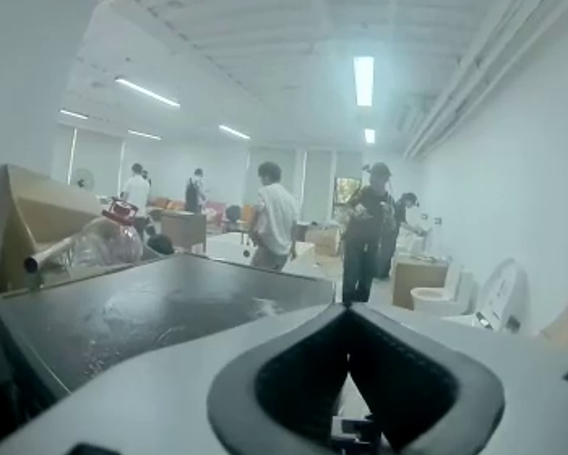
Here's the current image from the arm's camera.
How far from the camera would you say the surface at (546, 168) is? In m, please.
1.02 metres

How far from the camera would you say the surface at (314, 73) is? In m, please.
2.59 metres

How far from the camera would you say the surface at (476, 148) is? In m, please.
2.12 metres

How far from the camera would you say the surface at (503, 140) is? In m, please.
1.54 metres

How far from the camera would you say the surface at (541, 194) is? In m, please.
1.09 metres

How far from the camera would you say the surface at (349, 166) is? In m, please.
4.50 metres

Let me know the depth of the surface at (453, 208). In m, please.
2.81 metres

